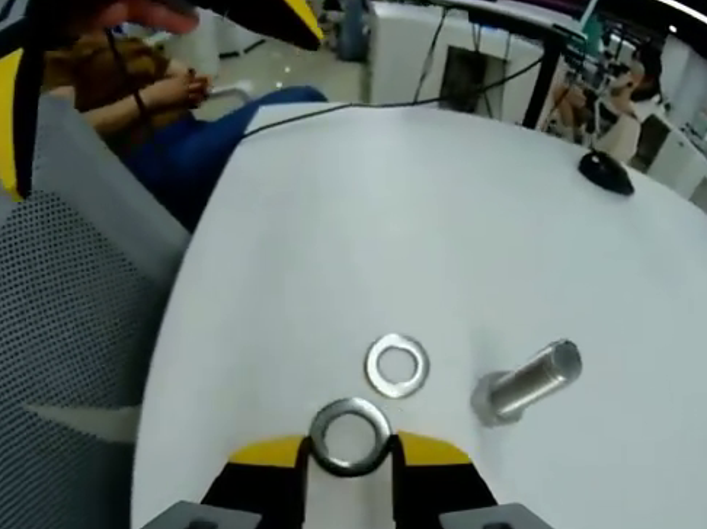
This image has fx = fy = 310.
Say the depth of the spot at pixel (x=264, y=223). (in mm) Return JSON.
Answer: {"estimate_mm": 225}
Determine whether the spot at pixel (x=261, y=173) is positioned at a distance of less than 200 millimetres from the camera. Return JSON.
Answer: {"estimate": false}
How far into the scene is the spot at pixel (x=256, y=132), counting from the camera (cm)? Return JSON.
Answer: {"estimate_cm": 31.6}
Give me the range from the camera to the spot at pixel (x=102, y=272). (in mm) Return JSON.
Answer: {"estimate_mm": 161}
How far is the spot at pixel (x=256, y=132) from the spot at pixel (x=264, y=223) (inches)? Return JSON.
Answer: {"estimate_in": 6.1}
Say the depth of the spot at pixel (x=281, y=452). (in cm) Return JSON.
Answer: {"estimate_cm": 8.1}
